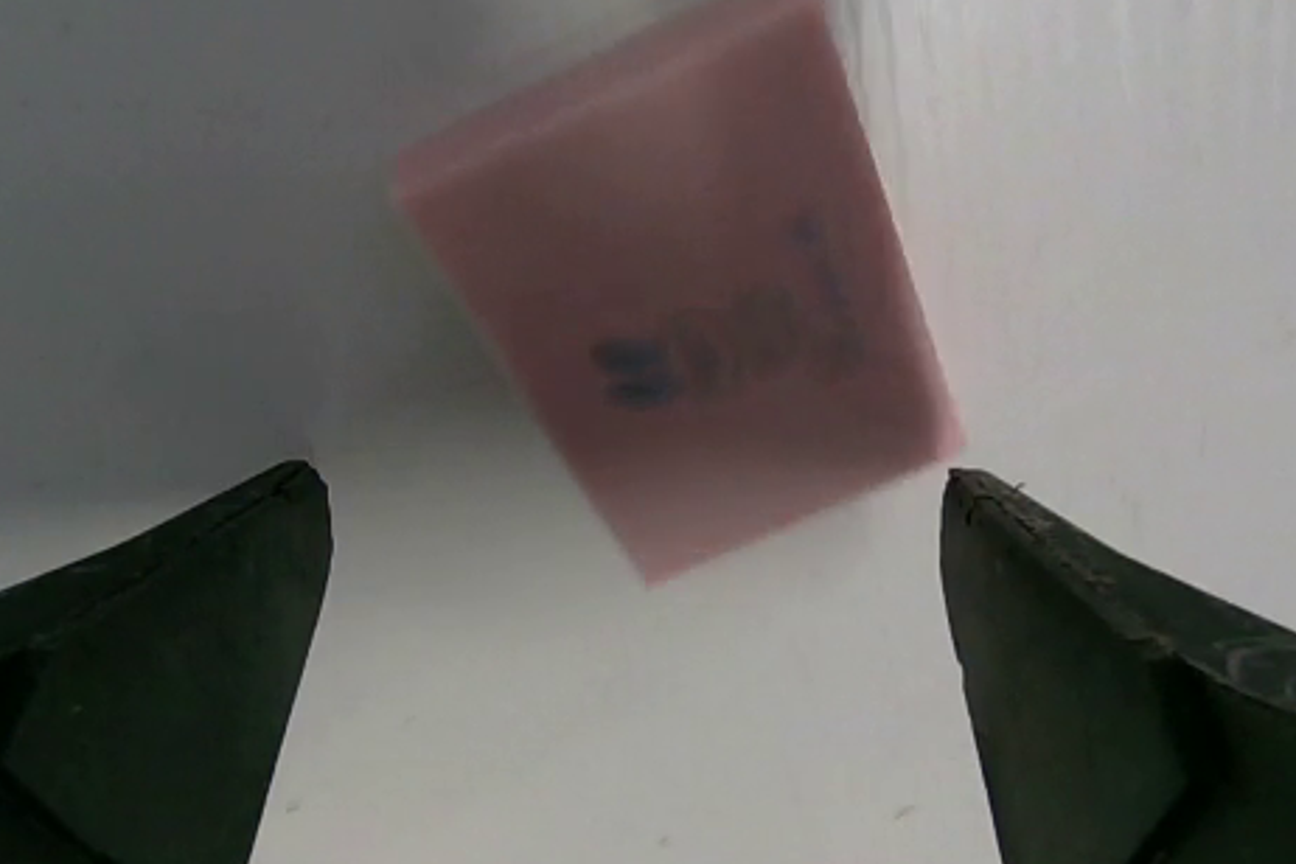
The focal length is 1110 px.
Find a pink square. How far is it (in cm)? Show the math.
Pixel: (663, 228)
Edges: (515, 375), (886, 200)
Size in pixels = sqrt((886 - 515)**2 + (375 - 200)**2) = 410 px
True size ~ 5.2 cm
Distance from the camera = focal length * true size / size in pixels = 1110 * 5.2 / 410 = 14.1 cm
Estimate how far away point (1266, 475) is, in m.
0.189
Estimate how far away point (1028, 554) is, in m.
0.111
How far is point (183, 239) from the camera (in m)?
0.130
